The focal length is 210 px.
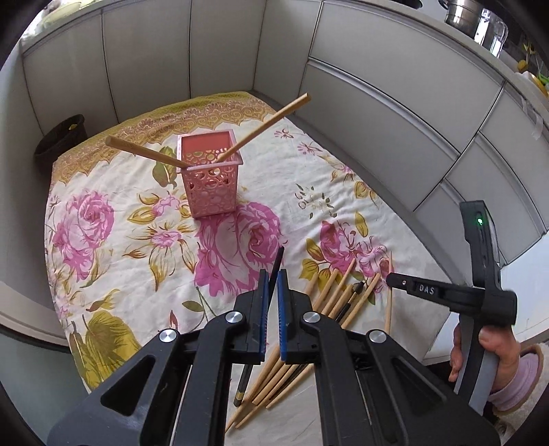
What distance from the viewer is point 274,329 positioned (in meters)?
0.23

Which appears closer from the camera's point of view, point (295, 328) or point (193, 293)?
point (295, 328)

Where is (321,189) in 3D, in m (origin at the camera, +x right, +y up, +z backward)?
(0.083, 0.063, -0.366)

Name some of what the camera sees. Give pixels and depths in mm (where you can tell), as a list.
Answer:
- pink perforated holder [211, 184]: 251 mm
- worktop [113, 192]: 287 mm
- dark chopstick [276, 266]

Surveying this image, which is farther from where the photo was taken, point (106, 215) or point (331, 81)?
point (331, 81)

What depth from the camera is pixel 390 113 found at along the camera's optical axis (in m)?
0.58

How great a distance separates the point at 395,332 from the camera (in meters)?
0.24

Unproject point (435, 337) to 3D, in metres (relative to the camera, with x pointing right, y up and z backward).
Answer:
(0.261, -0.182, -0.232)

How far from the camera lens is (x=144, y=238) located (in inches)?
10.28

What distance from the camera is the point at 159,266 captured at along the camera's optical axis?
0.25m

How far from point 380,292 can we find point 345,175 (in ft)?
0.76

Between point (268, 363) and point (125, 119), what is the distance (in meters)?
1.11

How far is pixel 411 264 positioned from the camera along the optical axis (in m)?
0.30

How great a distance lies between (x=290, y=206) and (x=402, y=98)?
0.59 meters

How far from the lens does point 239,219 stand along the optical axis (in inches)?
12.10

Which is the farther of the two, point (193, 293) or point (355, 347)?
point (193, 293)

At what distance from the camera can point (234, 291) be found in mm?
247

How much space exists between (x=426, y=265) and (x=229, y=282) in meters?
0.33
